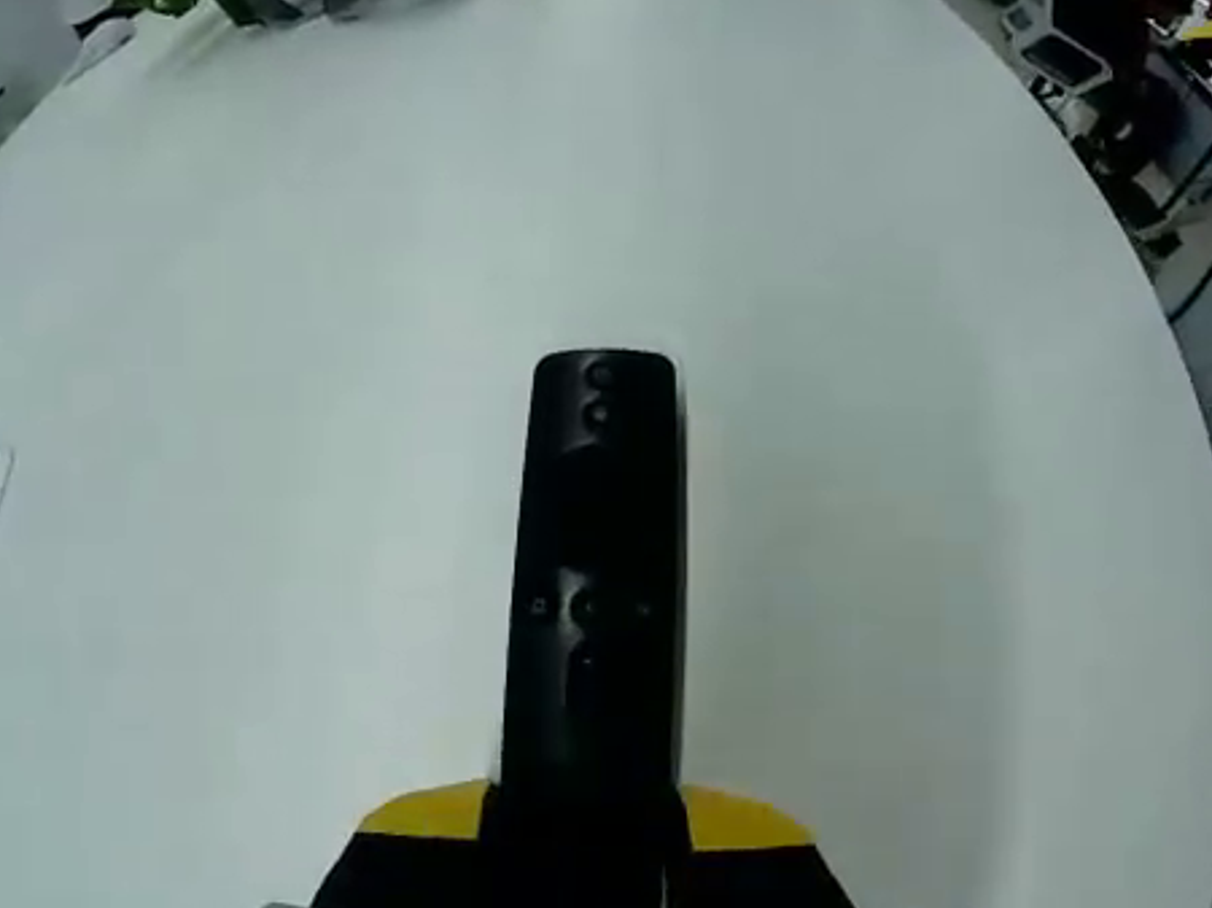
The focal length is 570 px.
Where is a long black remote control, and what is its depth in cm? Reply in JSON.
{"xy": [585, 806], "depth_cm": 10.2}
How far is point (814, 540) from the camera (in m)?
0.146
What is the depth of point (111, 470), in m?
0.156
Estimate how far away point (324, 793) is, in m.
0.125
